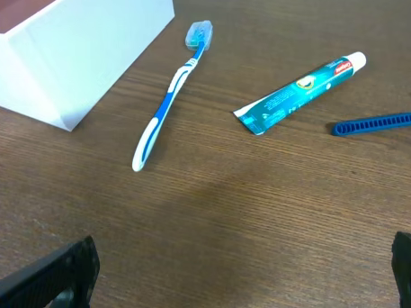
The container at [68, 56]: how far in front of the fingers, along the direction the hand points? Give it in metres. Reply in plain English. 0.152 m along the approach axis.
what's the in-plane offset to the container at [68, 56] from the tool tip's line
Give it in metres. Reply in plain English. 0.128 m left and 0.041 m up, then it's aligned.
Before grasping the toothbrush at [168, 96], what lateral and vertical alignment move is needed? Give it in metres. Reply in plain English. 0.062 m left and 0.002 m up, then it's aligned.
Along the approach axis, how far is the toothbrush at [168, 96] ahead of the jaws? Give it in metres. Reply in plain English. About 0.182 m, forward only.
